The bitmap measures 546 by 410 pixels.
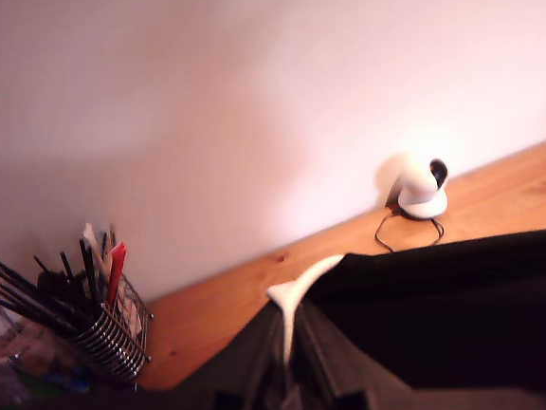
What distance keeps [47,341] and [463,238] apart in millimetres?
695

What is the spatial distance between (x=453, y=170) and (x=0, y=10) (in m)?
0.754

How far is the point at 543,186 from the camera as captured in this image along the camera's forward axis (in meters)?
0.802

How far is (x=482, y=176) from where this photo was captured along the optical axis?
2.836 ft

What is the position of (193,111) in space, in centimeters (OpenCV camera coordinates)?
(-11.5, -13.6, 63.2)

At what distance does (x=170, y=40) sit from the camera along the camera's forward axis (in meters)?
0.568

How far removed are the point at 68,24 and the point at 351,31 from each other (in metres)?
0.370

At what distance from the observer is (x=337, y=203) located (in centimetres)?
80.3

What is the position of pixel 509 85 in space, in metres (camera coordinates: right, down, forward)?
(0.408, -0.206, 0.746)

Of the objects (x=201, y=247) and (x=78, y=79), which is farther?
(x=201, y=247)

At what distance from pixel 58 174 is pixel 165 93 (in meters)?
0.200

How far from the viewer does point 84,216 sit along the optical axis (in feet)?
2.259

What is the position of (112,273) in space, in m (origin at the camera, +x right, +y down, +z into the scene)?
(-0.244, 0.105, 0.654)

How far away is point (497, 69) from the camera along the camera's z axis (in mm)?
719

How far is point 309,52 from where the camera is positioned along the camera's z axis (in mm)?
625

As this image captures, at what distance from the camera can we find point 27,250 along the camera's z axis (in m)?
0.697

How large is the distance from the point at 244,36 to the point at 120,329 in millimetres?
485

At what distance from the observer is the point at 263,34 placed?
1.949 feet

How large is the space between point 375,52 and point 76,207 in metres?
0.516
